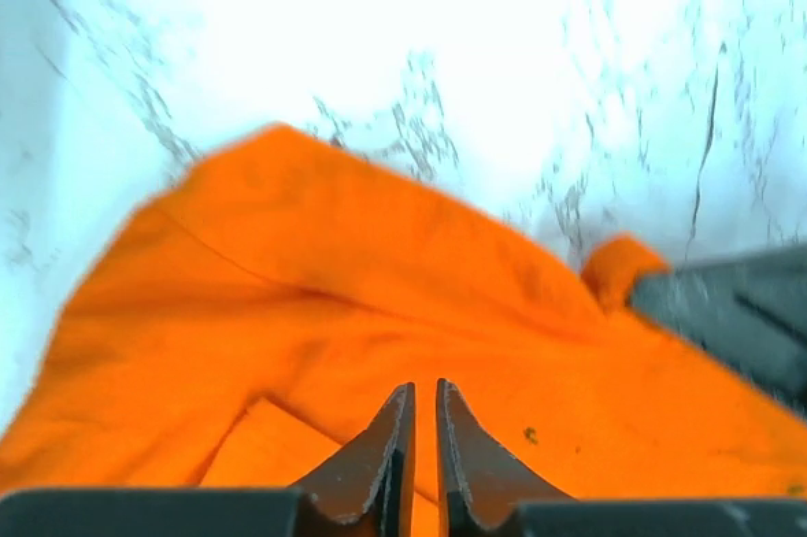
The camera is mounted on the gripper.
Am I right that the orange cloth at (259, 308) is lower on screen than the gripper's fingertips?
no

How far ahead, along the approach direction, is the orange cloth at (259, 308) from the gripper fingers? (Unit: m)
0.05 m

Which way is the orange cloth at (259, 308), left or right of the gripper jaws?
left

